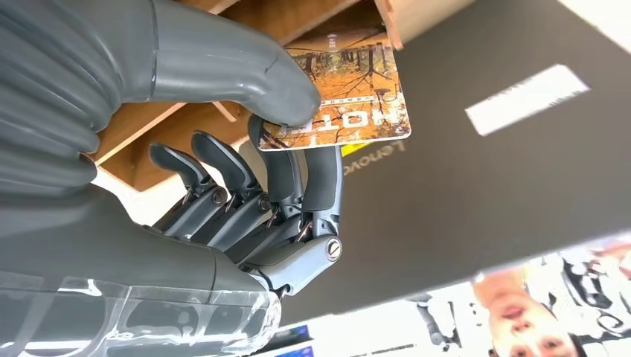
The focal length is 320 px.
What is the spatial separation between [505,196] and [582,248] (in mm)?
42

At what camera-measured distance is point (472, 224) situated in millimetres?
184

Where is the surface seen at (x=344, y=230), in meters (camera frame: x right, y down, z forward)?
(0.022, 0.035, 0.235)

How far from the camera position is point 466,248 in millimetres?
180

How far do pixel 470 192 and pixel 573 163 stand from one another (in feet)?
0.170

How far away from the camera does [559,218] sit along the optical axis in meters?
0.160

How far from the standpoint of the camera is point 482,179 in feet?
0.631

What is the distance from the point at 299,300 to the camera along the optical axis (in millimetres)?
228

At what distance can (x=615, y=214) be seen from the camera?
14.8 centimetres

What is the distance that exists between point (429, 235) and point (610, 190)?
0.291 feet

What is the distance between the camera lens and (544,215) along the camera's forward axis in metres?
0.164

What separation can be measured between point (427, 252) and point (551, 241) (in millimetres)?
62

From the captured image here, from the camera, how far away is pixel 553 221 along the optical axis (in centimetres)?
16.0

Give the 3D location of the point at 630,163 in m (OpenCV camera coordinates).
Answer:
(0.153, -0.009, 0.154)

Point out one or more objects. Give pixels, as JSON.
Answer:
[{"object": "key card", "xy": [346, 100]}]
